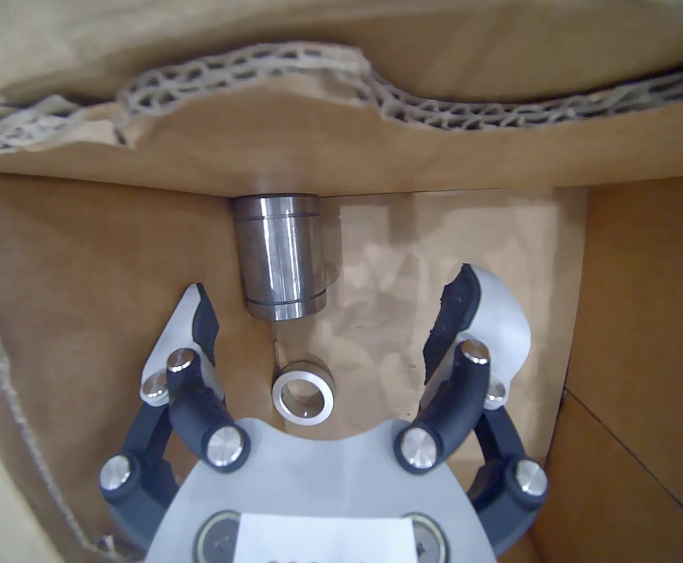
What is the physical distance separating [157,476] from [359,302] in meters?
0.143

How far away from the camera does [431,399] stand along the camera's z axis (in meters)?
0.069

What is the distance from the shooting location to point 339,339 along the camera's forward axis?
19.7 centimetres

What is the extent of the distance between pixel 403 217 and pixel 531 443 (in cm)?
20.5

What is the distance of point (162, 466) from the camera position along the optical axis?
6.8 cm

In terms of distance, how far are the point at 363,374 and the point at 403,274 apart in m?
0.086

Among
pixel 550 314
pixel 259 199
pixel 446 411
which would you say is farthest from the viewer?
pixel 550 314

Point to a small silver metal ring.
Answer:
(304, 397)

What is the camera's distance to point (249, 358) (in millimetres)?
172

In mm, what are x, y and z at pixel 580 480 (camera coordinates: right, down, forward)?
(171, 143, 146)

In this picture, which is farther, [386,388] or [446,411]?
[386,388]

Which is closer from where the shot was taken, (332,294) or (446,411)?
(446,411)

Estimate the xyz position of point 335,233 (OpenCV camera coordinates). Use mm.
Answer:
(3, -25, 175)

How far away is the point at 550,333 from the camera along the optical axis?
165 mm

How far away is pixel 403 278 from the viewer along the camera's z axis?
0.175 m

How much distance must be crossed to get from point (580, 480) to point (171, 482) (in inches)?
9.62

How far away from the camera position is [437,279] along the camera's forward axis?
17.1 cm

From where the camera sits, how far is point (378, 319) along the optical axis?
0.612 feet
